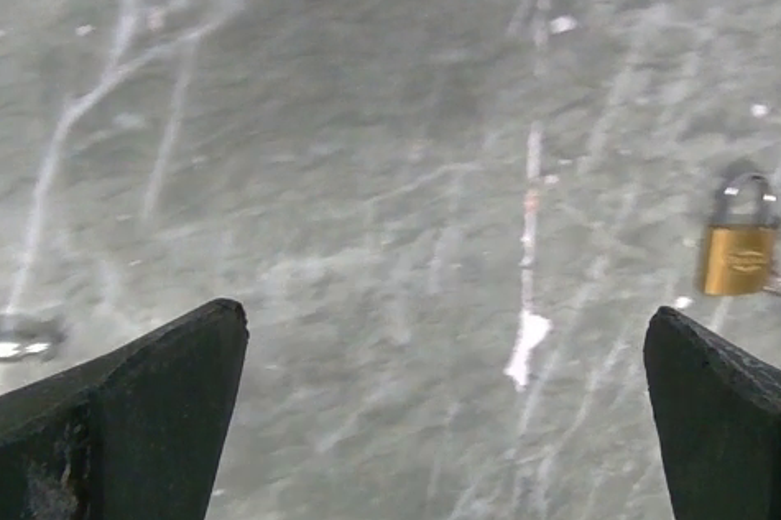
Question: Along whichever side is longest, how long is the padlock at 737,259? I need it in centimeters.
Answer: about 5.7 cm

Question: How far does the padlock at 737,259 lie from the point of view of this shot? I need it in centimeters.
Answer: about 32.3 cm

